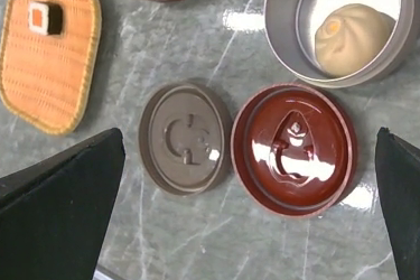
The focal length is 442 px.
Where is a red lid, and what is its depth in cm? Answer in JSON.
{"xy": [294, 150], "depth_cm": 39.0}
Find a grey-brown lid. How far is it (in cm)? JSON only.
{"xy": [185, 137], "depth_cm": 45.8}
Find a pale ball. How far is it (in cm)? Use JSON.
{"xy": [353, 30], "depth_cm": 31.7}
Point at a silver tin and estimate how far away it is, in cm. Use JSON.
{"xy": [282, 5], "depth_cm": 36.8}
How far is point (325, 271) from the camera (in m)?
0.379
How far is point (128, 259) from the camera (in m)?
0.505
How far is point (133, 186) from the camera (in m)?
0.503
